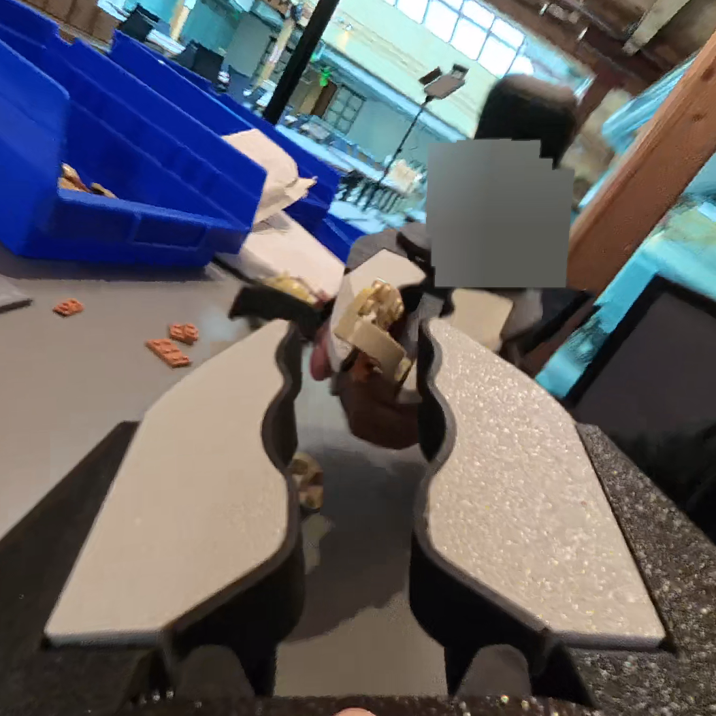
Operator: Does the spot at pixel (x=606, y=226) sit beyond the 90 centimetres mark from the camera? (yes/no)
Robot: yes
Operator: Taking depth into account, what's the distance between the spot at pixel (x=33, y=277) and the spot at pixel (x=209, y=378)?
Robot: 27.5 centimetres
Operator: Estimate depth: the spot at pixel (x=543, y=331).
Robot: 107.8 centimetres
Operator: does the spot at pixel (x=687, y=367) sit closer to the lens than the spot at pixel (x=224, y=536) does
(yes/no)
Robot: no
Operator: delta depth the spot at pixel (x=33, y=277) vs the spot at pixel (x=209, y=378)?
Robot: 21.8 centimetres
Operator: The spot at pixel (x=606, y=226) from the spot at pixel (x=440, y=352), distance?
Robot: 174.1 centimetres
